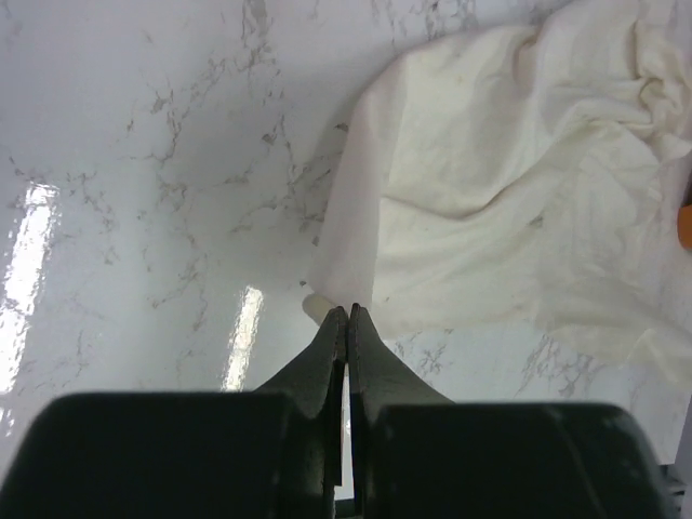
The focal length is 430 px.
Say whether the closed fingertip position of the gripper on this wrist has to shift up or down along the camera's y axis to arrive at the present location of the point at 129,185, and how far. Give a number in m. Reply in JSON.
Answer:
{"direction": "up", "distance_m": 0.066}

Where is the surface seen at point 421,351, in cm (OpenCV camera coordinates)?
(6.5, 8.5, 39.8)

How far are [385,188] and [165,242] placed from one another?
0.172 metres

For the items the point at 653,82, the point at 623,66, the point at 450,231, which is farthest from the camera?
the point at 653,82

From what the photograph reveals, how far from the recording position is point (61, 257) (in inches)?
9.75

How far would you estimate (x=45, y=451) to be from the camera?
0.031m

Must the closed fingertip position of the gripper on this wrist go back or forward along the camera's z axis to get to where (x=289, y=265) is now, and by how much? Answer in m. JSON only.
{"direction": "forward", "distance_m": 0.171}

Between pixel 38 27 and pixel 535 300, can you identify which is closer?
pixel 38 27

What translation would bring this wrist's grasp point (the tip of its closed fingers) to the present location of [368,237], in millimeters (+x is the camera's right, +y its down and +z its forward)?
(9, -30, 51)

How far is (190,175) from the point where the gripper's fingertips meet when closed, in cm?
18.2

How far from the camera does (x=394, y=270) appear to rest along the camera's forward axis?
0.353 metres

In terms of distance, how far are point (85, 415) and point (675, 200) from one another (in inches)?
29.76

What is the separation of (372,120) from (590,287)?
1.210ft

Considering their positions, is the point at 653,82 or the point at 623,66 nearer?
the point at 623,66

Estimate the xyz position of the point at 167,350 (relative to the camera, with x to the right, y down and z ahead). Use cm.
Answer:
(-12.5, 6.0, 28.4)

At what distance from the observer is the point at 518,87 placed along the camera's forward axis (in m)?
0.377

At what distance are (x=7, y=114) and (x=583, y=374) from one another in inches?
24.41

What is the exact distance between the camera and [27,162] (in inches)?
9.23

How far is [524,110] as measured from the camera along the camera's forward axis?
1.193 ft

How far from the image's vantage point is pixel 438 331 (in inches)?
15.93

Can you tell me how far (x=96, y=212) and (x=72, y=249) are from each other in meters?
0.026

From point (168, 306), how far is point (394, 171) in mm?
201

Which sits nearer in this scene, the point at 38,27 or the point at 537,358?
the point at 38,27

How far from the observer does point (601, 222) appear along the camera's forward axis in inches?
20.37

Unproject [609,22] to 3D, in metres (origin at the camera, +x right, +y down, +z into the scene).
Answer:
(0.293, -0.272, 0.477)

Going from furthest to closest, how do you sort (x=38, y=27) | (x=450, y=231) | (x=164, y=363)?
1. (x=450, y=231)
2. (x=164, y=363)
3. (x=38, y=27)

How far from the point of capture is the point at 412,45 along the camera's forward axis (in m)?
0.350
